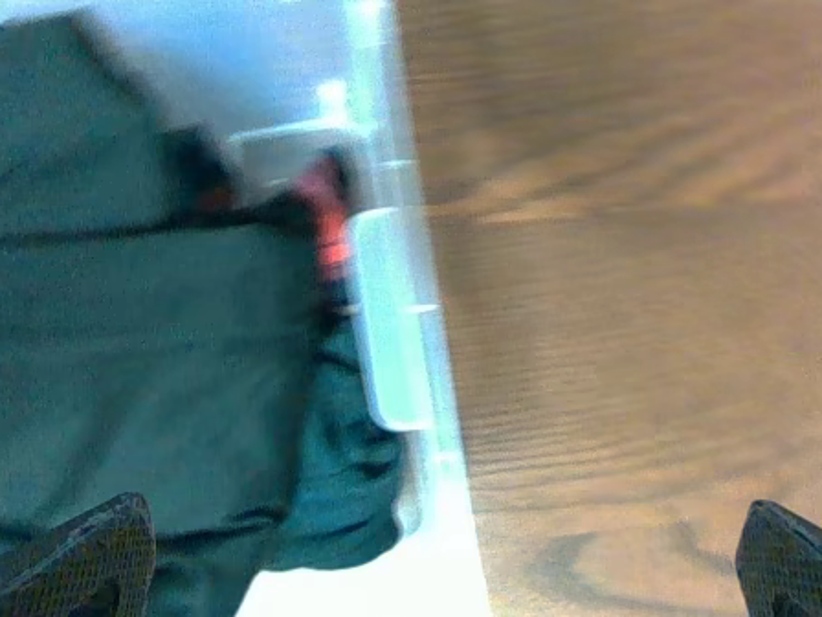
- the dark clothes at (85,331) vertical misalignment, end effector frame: 2.4 centimeters down
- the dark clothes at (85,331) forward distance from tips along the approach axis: 13.2 centimeters
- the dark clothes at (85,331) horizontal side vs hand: left
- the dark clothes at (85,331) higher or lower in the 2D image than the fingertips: higher
